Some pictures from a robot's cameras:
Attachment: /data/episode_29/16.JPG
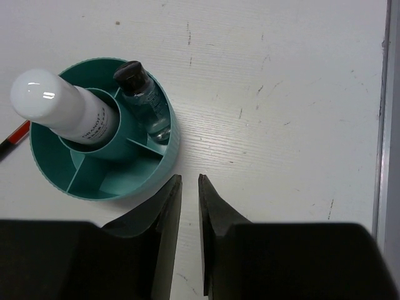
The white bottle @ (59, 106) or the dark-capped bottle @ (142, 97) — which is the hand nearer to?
the white bottle

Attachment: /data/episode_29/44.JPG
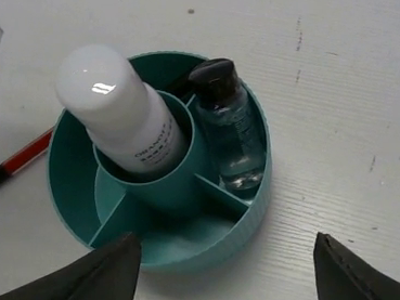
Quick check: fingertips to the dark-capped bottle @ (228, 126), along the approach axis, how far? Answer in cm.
13 cm

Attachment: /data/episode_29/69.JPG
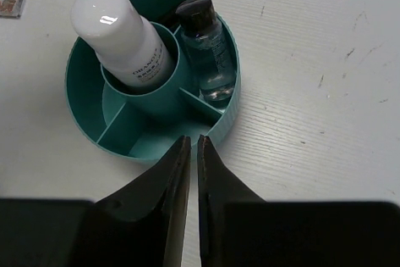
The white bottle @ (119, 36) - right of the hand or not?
nope

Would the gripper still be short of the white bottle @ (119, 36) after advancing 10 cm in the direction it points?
nope

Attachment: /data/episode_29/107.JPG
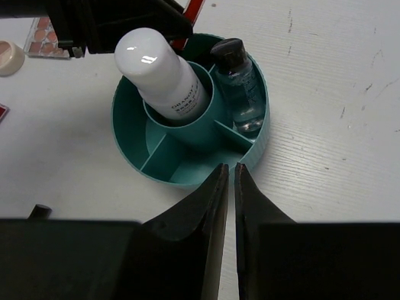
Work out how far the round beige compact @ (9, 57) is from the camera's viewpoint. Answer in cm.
41 cm

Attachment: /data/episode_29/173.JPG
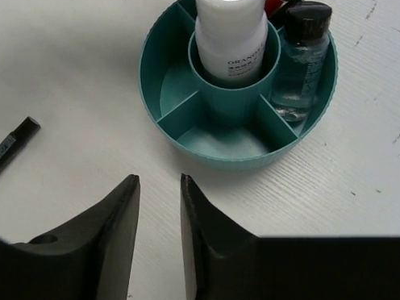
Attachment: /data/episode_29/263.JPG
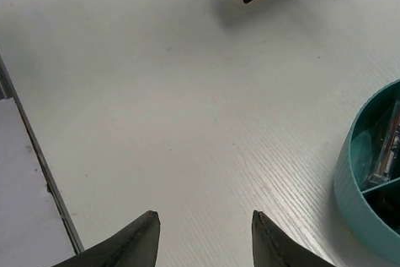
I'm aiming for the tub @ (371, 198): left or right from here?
right

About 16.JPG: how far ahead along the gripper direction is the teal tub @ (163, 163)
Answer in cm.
7 cm

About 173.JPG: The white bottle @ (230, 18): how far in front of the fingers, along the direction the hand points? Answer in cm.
7 cm

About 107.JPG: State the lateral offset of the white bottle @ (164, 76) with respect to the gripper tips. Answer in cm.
left: 5 cm

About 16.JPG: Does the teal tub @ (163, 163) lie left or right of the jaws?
left

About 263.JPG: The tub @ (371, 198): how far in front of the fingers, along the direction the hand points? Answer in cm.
6 cm

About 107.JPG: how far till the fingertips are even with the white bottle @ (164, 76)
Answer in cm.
7 cm

